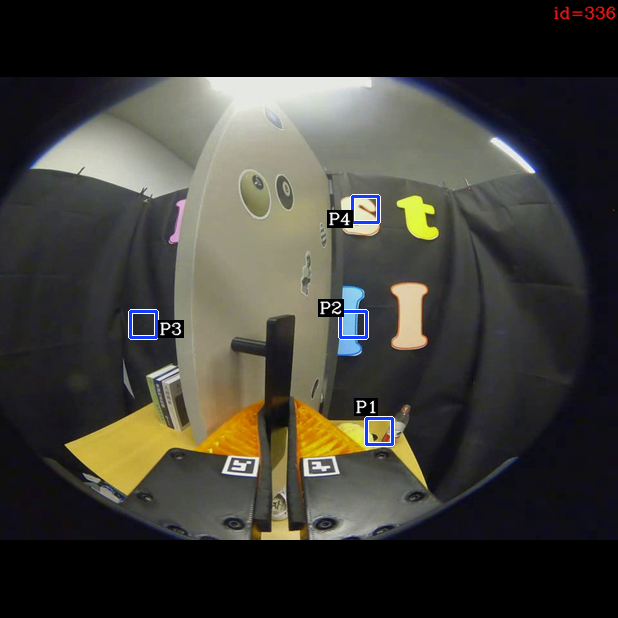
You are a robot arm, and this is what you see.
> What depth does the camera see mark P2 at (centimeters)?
~79.5 cm
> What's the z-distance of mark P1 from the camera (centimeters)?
~69.3 cm
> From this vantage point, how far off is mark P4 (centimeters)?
~79.0 cm
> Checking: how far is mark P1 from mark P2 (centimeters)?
~52.3 cm
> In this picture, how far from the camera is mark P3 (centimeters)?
~79.5 cm
